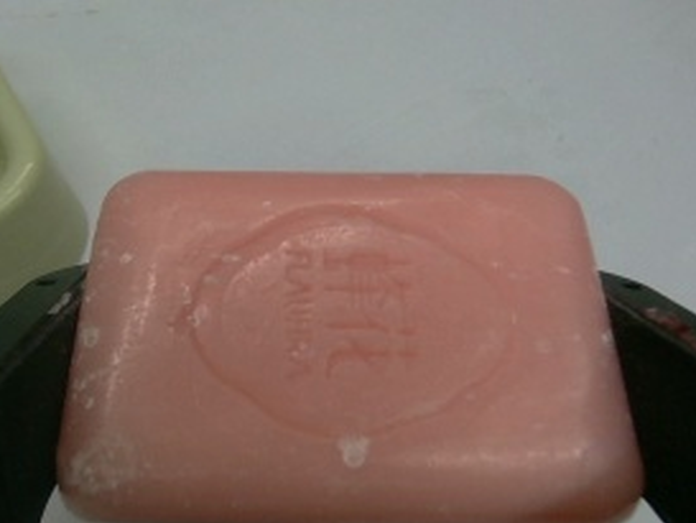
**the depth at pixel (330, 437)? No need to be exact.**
~6 cm

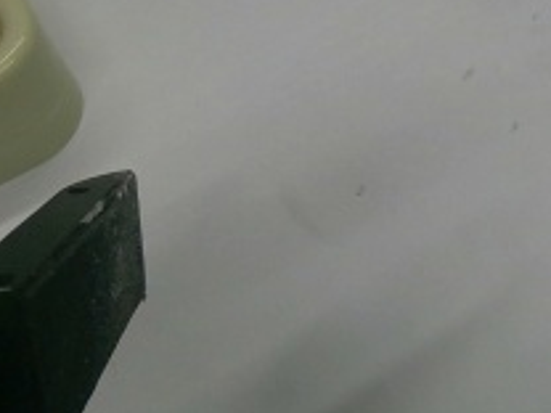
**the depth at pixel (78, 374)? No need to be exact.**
~8 cm

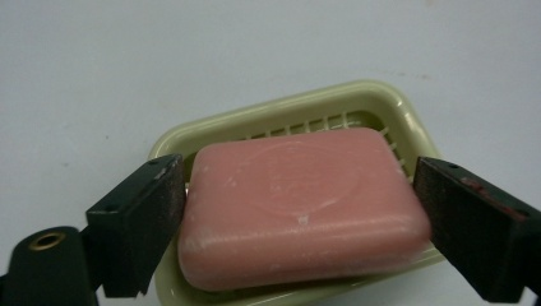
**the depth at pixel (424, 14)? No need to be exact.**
~19 cm

